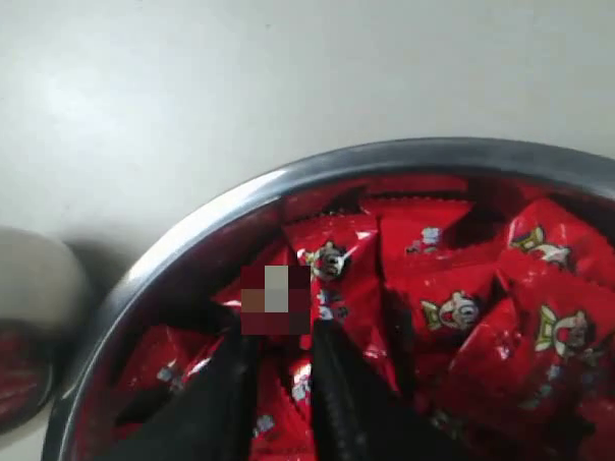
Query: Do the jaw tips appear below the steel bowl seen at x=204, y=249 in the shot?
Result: yes
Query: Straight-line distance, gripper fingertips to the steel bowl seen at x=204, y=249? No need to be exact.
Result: 4cm
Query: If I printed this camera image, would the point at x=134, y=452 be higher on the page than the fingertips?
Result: no
